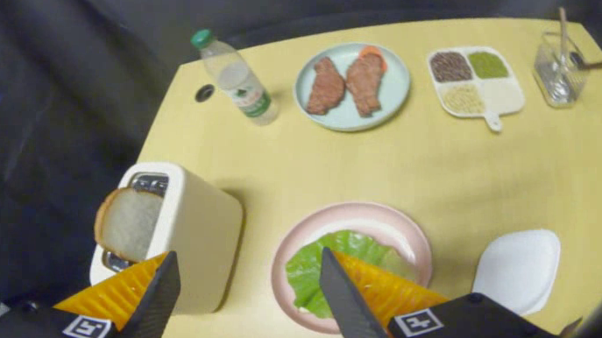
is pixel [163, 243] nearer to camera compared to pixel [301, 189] Yes
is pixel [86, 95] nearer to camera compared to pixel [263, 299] No
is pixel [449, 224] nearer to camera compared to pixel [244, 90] Yes
